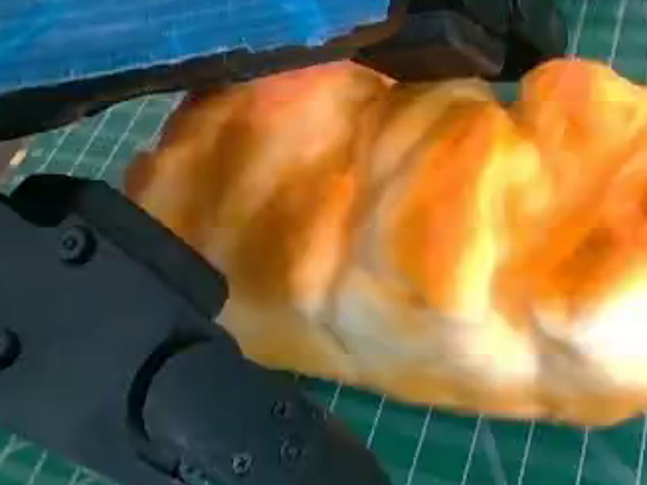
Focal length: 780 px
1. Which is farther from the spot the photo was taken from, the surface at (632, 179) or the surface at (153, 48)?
surface at (632, 179)
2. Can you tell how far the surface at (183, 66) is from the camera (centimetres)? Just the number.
7.1
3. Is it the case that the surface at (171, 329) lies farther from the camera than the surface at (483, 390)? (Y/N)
N
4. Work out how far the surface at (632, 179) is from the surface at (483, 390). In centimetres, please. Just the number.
3.9
